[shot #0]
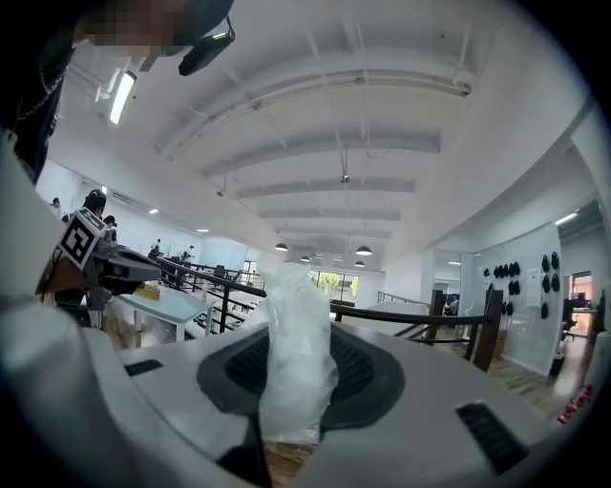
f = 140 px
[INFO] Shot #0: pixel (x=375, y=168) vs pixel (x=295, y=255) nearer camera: pixel (x=375, y=168)
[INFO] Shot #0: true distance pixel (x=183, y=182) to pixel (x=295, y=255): 5.50 metres
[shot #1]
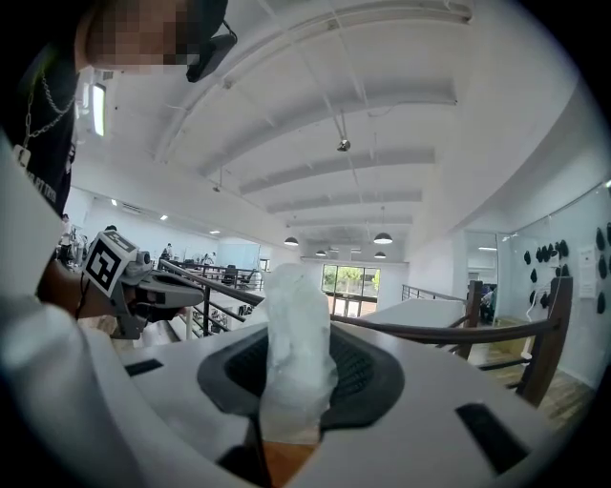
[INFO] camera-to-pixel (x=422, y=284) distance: 3.51 metres
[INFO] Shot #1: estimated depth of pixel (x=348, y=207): 4.69 metres
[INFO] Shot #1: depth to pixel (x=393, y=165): 2.49 metres
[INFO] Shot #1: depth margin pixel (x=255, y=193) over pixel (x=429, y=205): 1.56 metres
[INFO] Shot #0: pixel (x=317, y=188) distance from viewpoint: 3.68 metres
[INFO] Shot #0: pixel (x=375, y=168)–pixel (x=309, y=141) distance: 1.48 metres
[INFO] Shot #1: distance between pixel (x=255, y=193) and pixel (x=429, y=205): 5.08 metres
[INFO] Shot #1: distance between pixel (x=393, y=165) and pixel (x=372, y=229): 3.35 metres
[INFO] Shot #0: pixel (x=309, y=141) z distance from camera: 2.31 metres
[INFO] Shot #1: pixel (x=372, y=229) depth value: 5.57 metres
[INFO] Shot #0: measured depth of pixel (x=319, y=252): 7.37 metres
